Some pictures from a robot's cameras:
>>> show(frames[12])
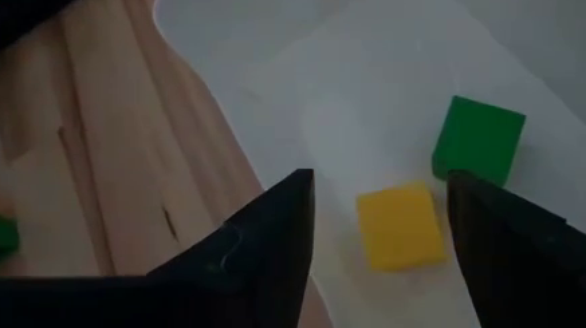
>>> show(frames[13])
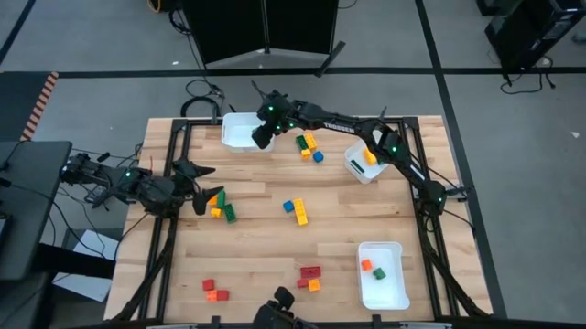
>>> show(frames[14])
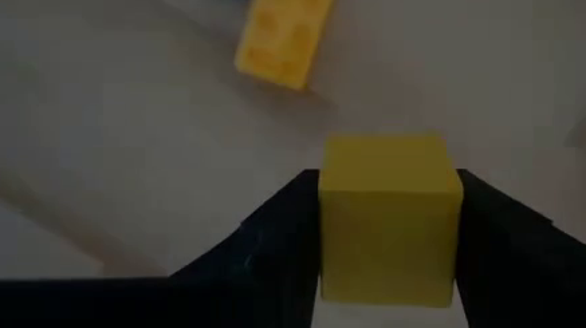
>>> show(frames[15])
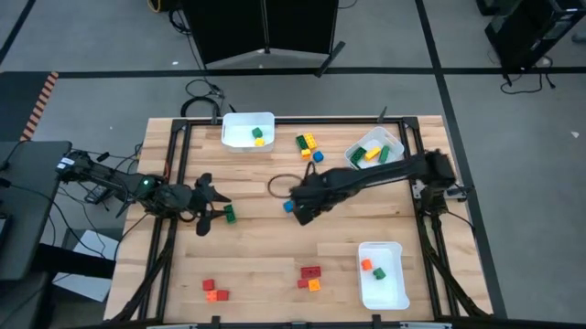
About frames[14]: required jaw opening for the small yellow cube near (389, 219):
2.8 cm
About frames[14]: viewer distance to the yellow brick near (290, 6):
18.5 cm
